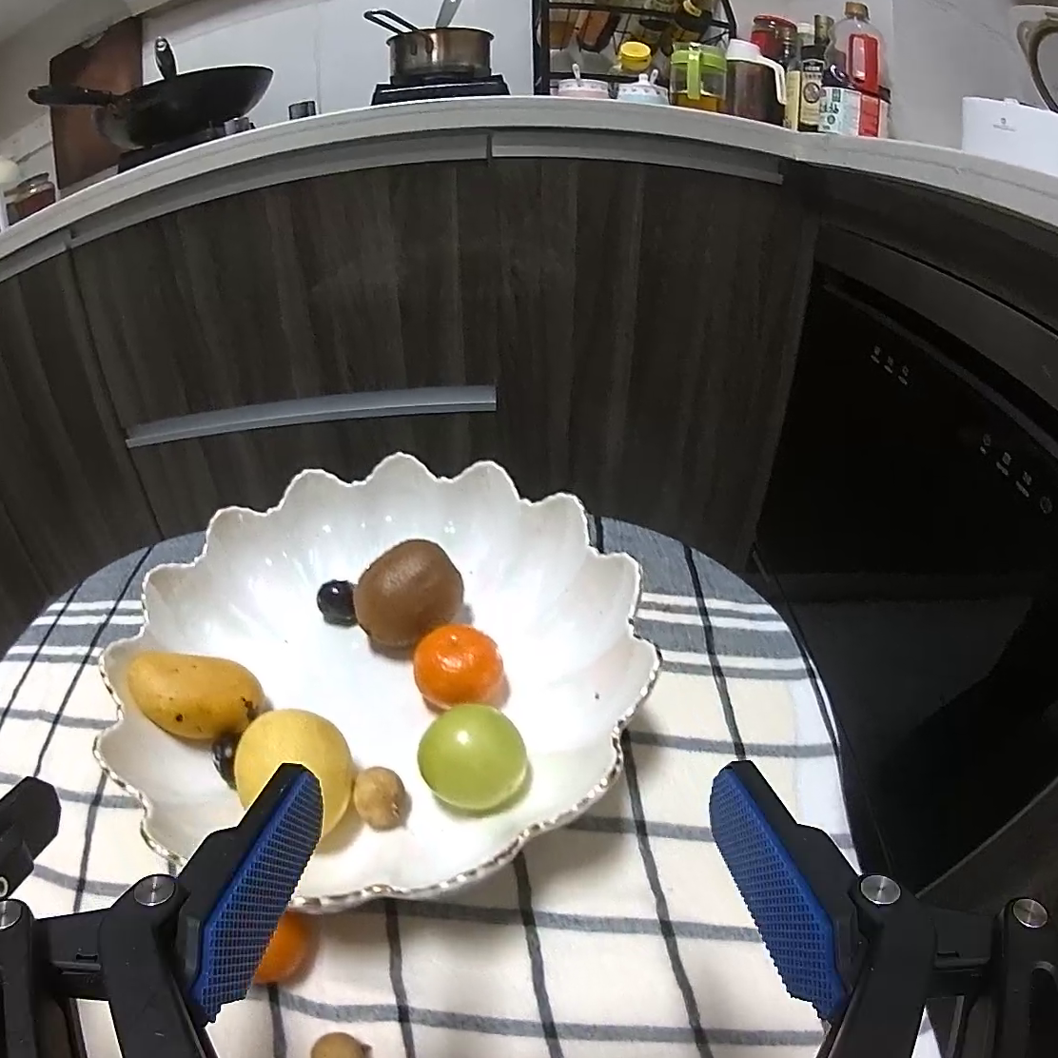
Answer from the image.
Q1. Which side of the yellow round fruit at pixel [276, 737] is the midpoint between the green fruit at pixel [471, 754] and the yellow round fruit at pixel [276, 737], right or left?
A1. right

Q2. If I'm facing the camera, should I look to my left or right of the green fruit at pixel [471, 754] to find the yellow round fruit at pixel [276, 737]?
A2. right

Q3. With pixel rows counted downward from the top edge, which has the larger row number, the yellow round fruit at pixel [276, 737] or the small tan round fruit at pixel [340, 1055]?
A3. the small tan round fruit

